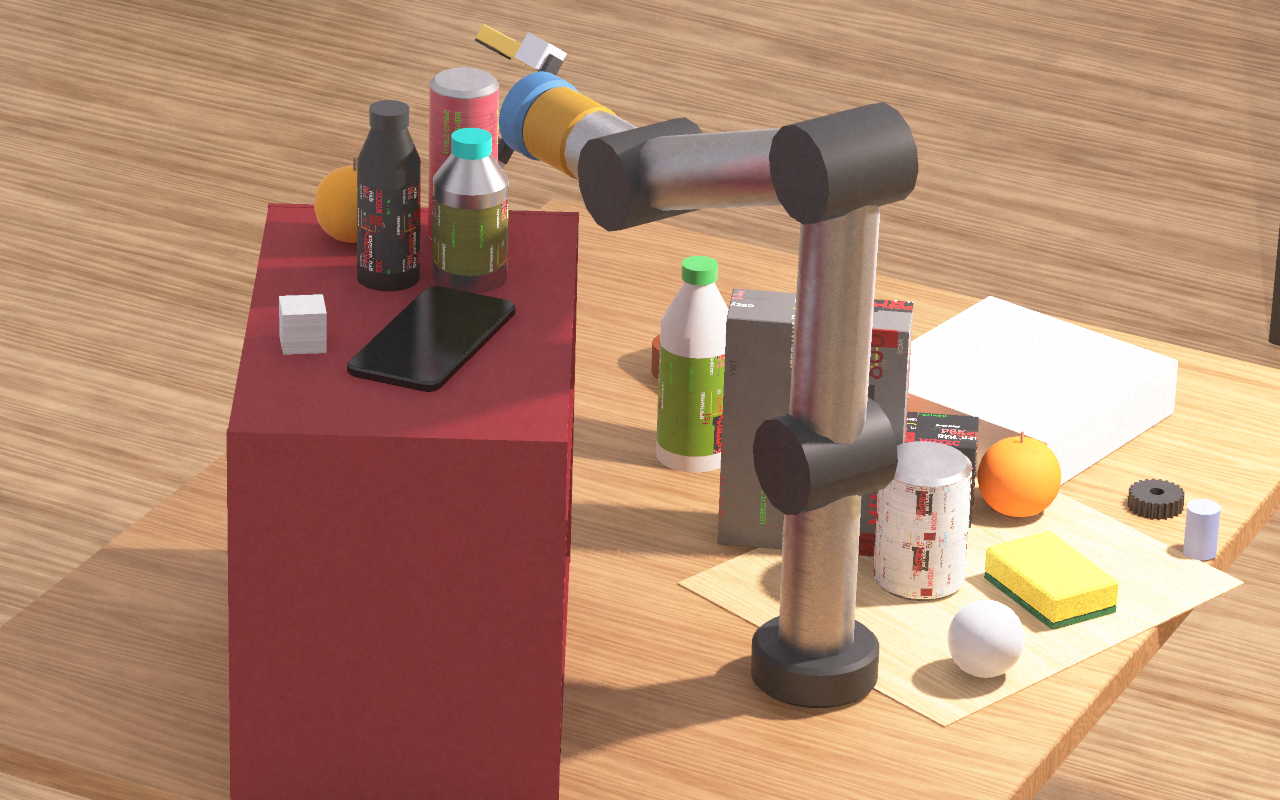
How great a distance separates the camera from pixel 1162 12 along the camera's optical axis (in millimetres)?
6941

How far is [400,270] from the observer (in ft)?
12.463

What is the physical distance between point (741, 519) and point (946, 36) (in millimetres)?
2832

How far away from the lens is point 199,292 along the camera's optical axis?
6063mm

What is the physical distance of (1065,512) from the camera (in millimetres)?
4174

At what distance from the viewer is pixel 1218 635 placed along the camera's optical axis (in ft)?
17.650

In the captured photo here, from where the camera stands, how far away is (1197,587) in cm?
406.5

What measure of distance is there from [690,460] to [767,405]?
0.189 metres

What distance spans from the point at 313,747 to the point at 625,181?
532 millimetres

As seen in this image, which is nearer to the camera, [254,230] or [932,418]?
[932,418]

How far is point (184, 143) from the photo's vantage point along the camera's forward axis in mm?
6454

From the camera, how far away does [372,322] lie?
3.756 metres

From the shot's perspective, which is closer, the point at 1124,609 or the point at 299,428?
the point at 299,428

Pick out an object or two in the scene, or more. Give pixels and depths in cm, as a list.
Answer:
- bottle [388, 201]: 377.0 cm

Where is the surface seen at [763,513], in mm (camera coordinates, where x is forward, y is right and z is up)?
(4089, 100, -92)

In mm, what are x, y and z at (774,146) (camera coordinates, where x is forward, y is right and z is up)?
(3711, 99, 187)

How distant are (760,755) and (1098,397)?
1.951 ft

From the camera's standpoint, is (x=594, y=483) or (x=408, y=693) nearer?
(x=408, y=693)
